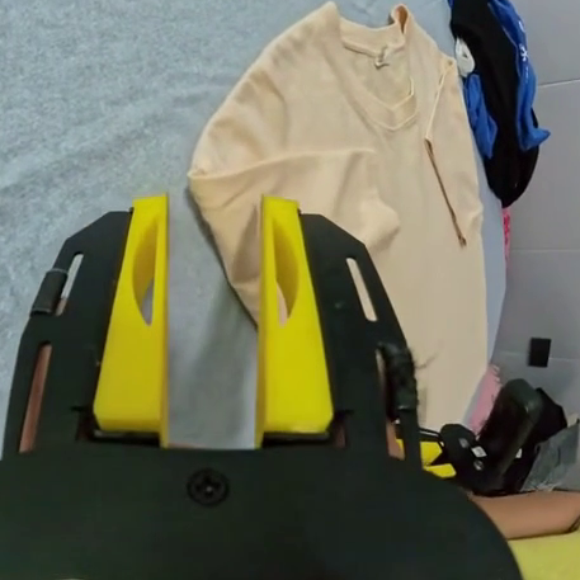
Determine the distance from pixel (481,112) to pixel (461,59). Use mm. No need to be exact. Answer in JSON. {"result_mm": 125}
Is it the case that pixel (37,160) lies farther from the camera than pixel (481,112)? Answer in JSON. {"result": false}
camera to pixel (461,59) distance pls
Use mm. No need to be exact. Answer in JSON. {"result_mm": 640}
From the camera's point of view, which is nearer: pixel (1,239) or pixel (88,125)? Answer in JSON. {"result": "pixel (1,239)"}
